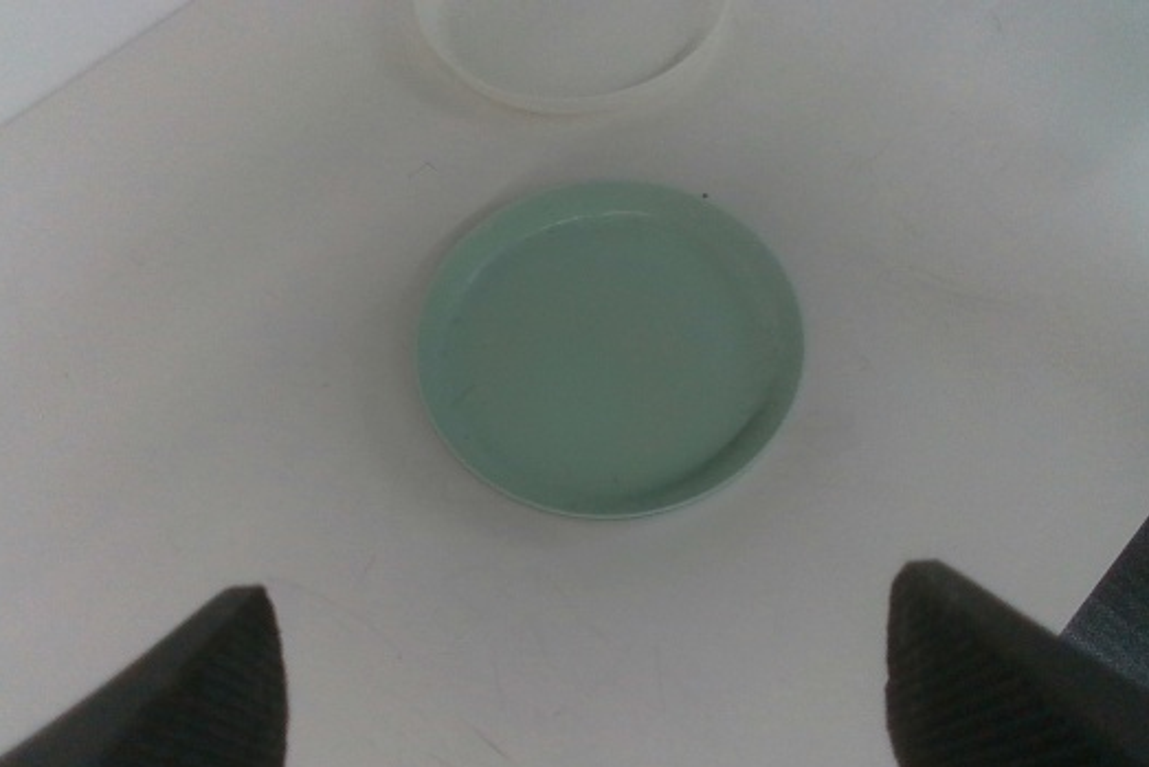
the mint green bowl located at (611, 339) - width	19.0 centimetres
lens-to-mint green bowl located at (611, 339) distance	50.9 centimetres
